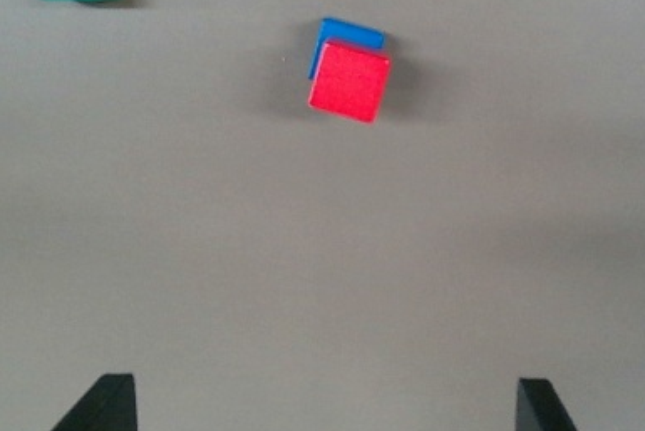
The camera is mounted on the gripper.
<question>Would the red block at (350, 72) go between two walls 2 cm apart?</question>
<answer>no</answer>
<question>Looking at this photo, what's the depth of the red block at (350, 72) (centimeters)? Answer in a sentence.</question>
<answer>The camera is separated from the red block at (350, 72) by 46.7 cm.</answer>
